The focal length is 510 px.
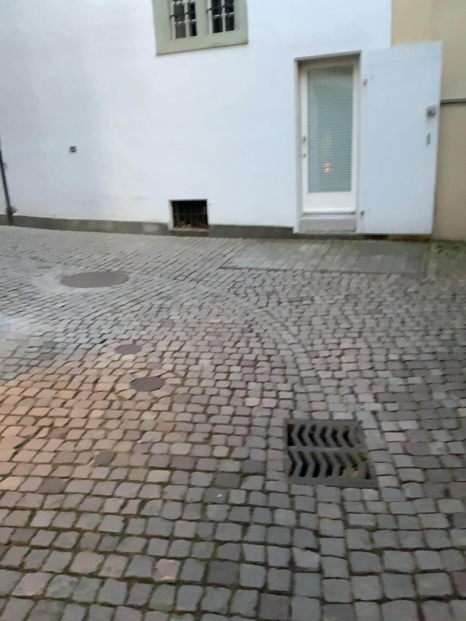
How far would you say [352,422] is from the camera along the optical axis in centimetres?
270

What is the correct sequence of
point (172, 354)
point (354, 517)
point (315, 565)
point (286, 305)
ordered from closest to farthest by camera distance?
point (315, 565) → point (354, 517) → point (172, 354) → point (286, 305)

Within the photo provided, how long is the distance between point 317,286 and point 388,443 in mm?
2341

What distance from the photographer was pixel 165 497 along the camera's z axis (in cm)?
211

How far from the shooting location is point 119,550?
1834mm

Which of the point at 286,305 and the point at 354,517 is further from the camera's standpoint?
the point at 286,305

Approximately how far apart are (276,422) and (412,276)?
254 cm

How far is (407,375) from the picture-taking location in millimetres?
3105

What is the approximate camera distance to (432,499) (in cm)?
207

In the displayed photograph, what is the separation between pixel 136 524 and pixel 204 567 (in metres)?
0.36

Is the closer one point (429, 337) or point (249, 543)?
point (249, 543)

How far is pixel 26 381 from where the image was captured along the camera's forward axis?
3197 millimetres

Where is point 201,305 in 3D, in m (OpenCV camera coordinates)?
(-0.27, 0.02, 4.47)

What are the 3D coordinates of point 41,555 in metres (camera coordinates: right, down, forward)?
(-0.68, 0.89, 1.82)

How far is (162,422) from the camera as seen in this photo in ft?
8.86

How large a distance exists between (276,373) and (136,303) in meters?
1.81

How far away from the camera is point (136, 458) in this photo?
7.81 ft

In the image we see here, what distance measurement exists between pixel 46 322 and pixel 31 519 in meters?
2.50

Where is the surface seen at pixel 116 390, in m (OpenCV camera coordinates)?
(-0.68, 0.51, 3.04)

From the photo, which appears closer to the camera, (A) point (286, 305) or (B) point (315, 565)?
(B) point (315, 565)

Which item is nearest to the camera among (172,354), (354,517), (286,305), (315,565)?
(315,565)

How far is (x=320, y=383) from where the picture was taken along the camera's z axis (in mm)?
3121

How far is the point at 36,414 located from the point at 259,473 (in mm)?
1301
